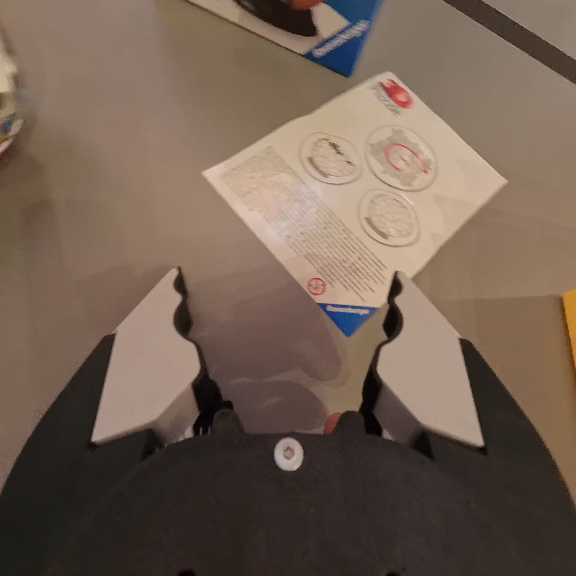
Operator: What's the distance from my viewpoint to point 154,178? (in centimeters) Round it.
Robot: 16
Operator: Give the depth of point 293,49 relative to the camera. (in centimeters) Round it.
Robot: 21
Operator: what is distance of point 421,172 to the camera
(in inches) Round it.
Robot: 8
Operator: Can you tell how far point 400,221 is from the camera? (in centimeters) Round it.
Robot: 18
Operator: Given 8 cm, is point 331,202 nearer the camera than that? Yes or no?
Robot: no
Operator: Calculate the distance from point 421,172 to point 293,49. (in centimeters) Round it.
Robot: 16
